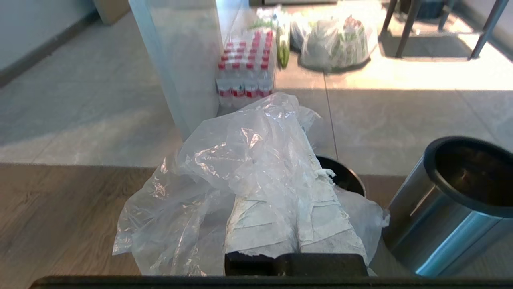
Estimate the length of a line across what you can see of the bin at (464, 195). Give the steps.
Actual size ~ 36.9 cm
Edges: (413, 272), (497, 146)
Apparent size = sqrt((497 - 413)**2 + (272 - 146)**2) = 151 px
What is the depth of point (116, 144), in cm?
110.2
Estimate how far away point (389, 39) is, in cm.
165.4
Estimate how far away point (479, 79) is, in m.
1.299
